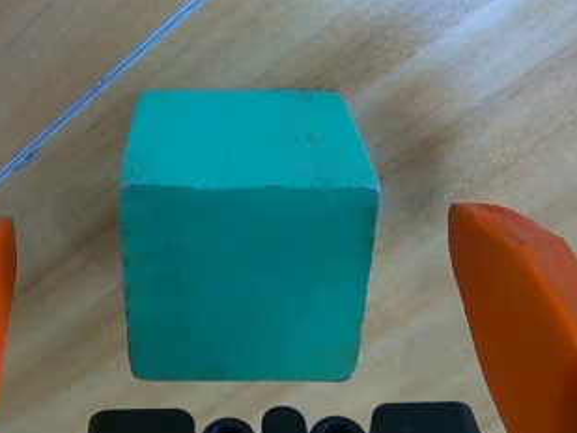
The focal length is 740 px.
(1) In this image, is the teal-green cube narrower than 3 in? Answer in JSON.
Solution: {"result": true}
